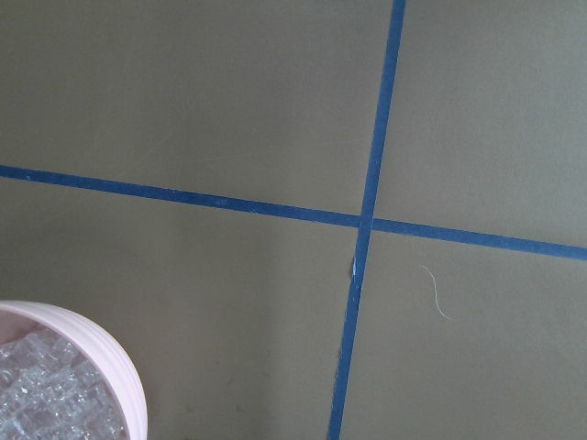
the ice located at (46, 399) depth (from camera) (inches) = 12.3
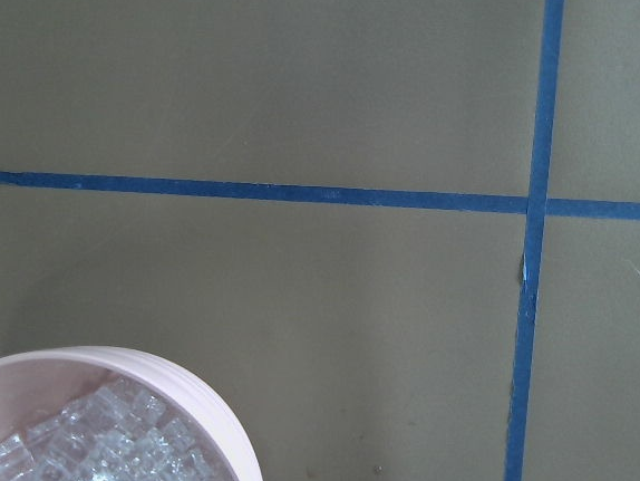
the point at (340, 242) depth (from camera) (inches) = 12.6
